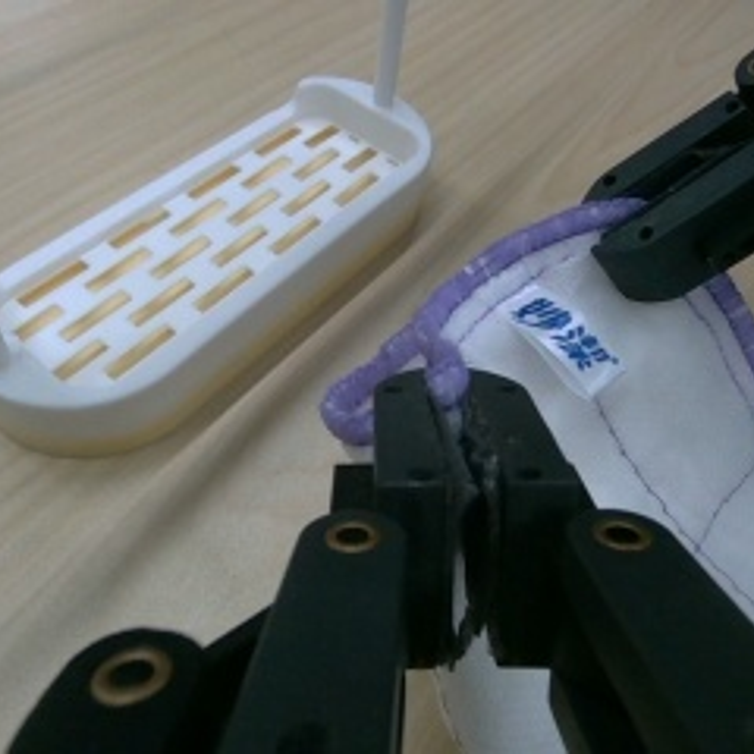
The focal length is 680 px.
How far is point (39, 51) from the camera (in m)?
0.274
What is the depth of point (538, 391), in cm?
12.3
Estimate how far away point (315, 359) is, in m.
0.204
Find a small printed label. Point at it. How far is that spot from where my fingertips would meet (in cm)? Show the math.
Where the fingertips would meet: at (451, 416), depth ≈ 11.2 cm
Small printed label: at (548, 322), depth ≈ 12.8 cm
Forward = object depth − fingertip depth = 12.8 − 11.2 = 1.6 cm
Right of the fingertips ≈ 2.0 cm
Down from the fingertips ≈ -1.7 cm
Distance = √(forward² + right² + down²) = √(1.6² + 2.0² + (-1.7)²) = 3.1 cm
